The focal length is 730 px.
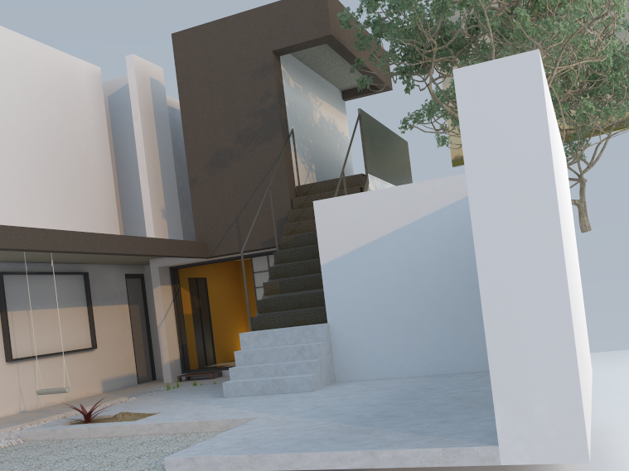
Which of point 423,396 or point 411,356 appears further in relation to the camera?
point 411,356

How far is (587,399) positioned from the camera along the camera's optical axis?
521cm

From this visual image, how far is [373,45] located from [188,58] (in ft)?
11.6

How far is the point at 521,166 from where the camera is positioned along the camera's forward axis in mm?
4323

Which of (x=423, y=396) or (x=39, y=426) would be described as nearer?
(x=423, y=396)

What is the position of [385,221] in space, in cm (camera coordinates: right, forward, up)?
(84, 875, 16)

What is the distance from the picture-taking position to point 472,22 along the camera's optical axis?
10.7 metres

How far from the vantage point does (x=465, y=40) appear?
10750 millimetres

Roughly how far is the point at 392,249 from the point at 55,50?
7135 millimetres

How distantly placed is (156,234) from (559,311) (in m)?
9.55

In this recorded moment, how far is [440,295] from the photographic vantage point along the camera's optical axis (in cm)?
847

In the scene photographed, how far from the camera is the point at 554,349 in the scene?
4.20 metres

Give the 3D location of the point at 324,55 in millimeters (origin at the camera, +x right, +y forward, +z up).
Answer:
(159, 12824, 3038)

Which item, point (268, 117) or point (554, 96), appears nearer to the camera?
point (268, 117)

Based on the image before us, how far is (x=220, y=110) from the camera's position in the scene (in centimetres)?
1201

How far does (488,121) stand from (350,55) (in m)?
8.41

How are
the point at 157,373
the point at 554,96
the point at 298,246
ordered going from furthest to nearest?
the point at 554,96, the point at 157,373, the point at 298,246

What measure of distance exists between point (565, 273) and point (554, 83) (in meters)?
12.1

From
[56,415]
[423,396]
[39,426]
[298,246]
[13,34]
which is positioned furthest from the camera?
[13,34]

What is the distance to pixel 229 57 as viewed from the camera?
12.0m

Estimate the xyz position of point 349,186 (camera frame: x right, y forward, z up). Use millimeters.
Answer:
(532, 11448, 744)

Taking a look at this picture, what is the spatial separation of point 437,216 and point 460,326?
1.29m

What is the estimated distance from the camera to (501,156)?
437 cm
